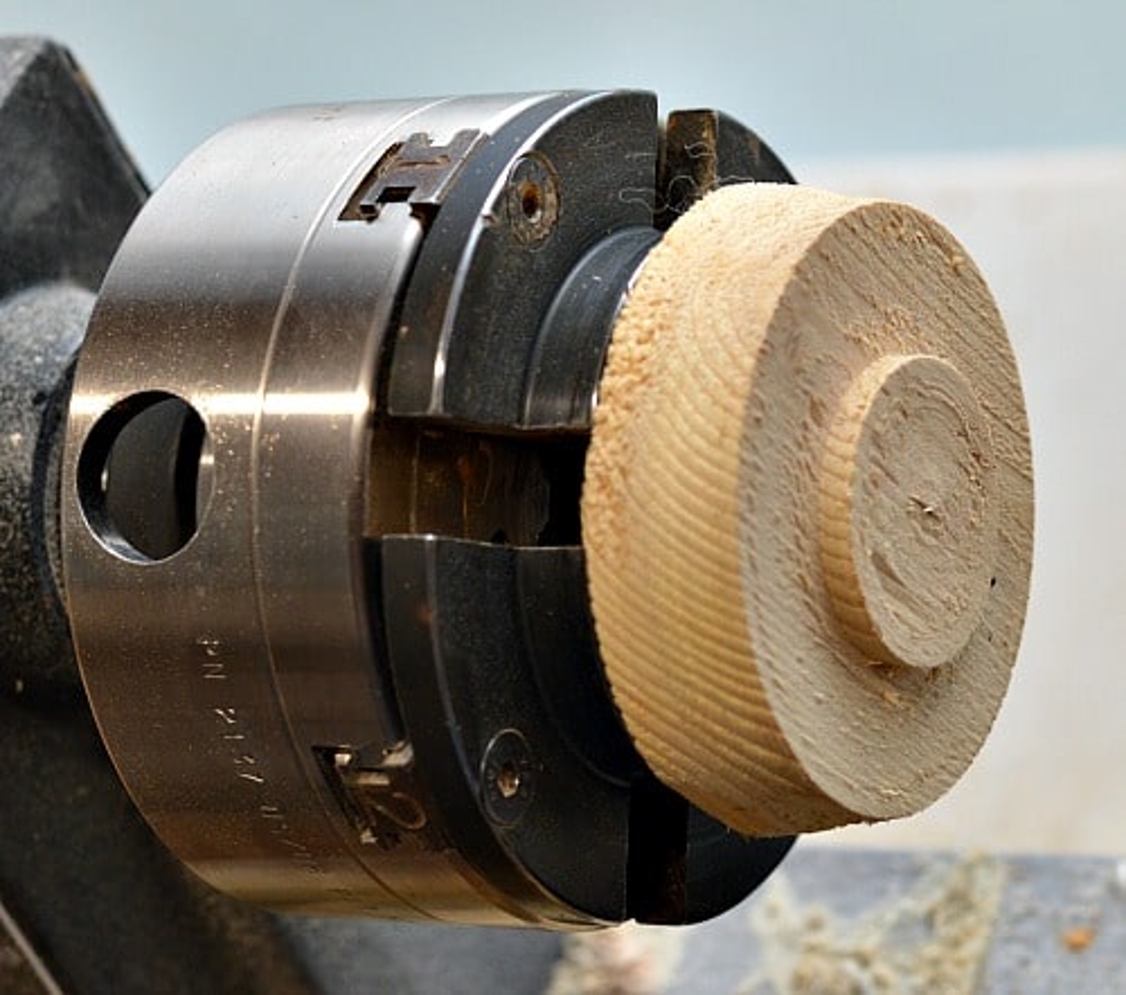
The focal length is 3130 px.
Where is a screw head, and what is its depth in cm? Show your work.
Pixel: (507, 777)
Edge pixels: (505, 825), (510, 730)
Span in pixels = sqrt((510 - 505)^2 + (825 - 730)^2) = 95 px
Physical span: about 1.1 cm
Depth = focal length * physical span / span in pixels = 3130 * 1.1 / 95 = 36.2 cm
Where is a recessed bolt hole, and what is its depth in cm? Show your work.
Pixel: (147, 476)
Edge pixels: (136, 559), (158, 392)
Span in pixels = sqrt((158 - 136)^2 + (559 - 392)^2) = 168 px
Physical span: about 2.1 cm
Depth = focal length * physical span / span in pixels = 3130 * 2.1 / 168 = 39.1 cm
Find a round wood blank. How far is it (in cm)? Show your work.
Pixel: (809, 509)
Edge pixels: (809, 190), (809, 829)
Span in pixels = 829 - 190 = 639 px
Physical span: about 7.5 cm
Depth = focal length * physical span / span in pixels = 3130 * 7.5 / 639 = 36.7 cm
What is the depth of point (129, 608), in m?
0.381
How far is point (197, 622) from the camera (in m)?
0.377
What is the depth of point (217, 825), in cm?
39.0
